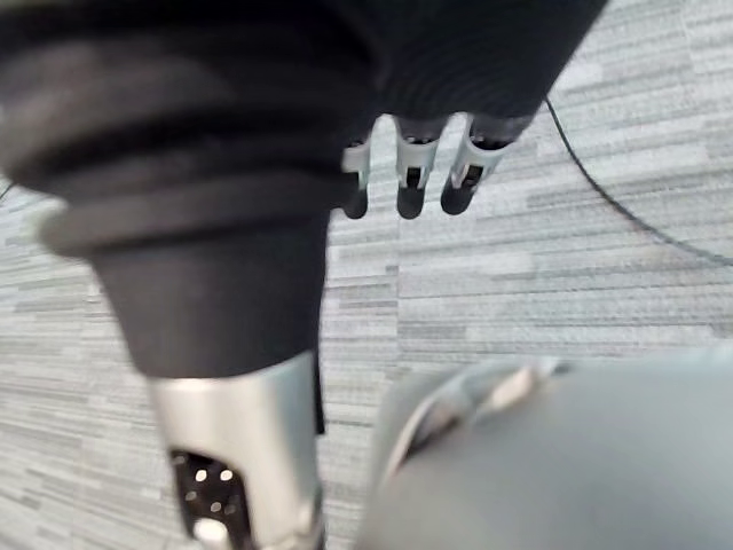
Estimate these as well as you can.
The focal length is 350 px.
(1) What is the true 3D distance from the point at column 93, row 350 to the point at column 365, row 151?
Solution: I get 1029 mm.
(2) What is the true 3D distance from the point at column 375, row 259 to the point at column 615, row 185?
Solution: I get 395 mm.
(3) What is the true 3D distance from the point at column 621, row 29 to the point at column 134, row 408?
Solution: I get 1207 mm.
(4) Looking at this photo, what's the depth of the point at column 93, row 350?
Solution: Roughly 878 mm.
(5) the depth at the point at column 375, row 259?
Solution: 650 mm from the camera.
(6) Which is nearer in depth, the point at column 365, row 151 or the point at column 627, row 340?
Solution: Pretty sure it's the point at column 365, row 151.
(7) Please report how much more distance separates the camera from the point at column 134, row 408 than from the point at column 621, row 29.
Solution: That's about 229 mm.
